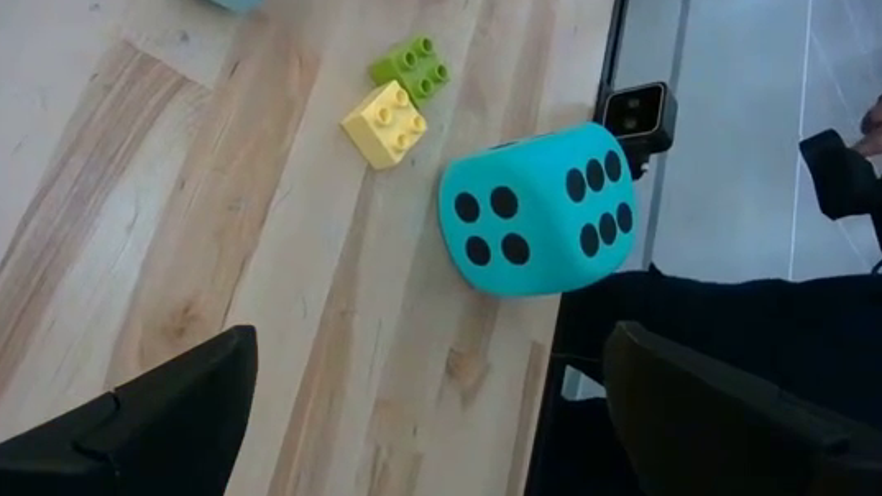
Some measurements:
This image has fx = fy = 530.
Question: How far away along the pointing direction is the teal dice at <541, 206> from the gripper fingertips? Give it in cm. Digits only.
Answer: 15.2

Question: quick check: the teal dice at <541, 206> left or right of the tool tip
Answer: right

